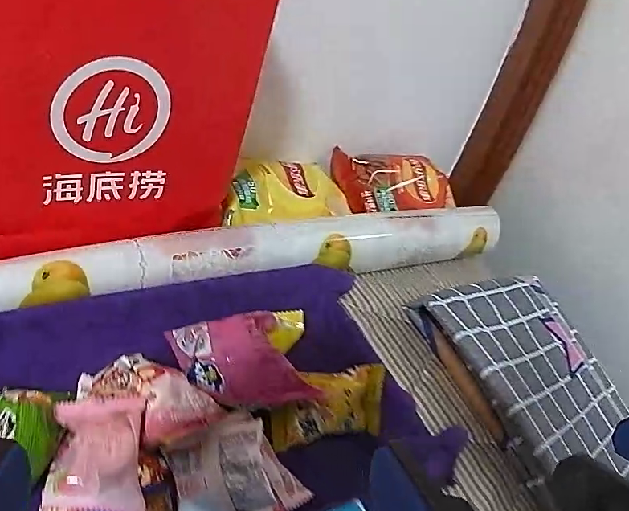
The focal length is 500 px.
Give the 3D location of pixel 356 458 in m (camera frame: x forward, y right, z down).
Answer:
(0.339, 0.035, 0.145)

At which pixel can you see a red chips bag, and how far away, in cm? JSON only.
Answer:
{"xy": [394, 182], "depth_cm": 60.9}

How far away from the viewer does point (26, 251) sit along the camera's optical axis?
33.9 centimetres

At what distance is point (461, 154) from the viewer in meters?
0.764

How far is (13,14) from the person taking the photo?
0.226m

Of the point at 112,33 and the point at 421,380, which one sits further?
the point at 421,380

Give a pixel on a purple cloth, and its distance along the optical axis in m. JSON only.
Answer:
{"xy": [128, 317], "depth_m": 0.344}

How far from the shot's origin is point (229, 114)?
0.362 m

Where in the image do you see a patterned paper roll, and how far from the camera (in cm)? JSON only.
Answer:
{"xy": [128, 269], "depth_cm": 34.0}

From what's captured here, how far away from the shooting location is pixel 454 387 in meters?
0.447

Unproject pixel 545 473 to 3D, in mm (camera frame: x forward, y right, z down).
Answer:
(364, 210, 175)

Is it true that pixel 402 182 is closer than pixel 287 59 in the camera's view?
No

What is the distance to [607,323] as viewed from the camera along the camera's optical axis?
622 mm

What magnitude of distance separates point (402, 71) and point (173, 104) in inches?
14.00

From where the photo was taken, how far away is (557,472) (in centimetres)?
14.2

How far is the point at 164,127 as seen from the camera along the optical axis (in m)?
0.338

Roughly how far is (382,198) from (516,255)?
294 millimetres

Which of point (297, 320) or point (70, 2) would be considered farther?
point (297, 320)

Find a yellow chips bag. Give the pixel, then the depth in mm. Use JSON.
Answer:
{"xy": [280, 193], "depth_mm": 498}

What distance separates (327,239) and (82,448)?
0.941 feet

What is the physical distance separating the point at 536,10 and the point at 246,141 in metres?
0.471

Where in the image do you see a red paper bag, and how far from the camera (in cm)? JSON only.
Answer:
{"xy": [104, 92], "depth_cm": 29.4}
